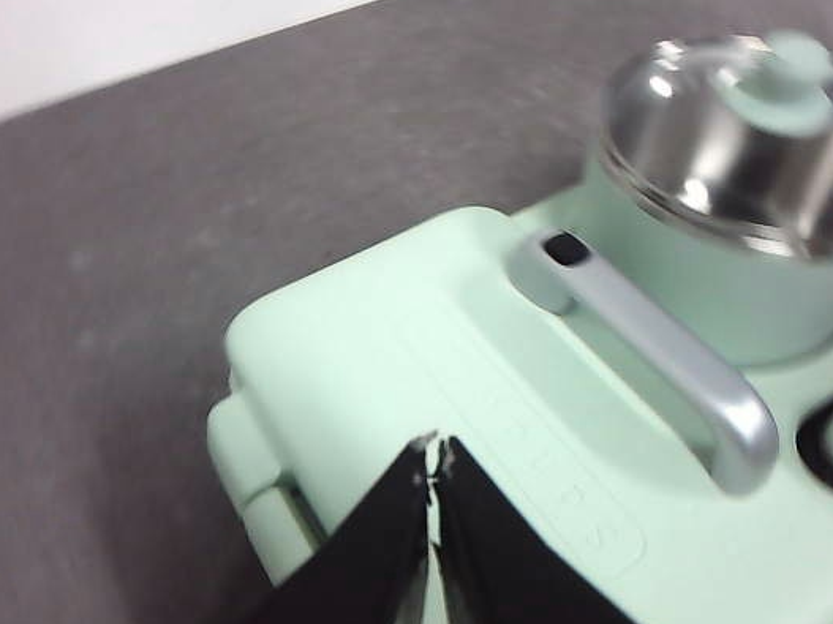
To be in line with the lid, the fingertips should slide 14.8 cm right.
The axial distance from the jaws to the lid is 24.1 cm.
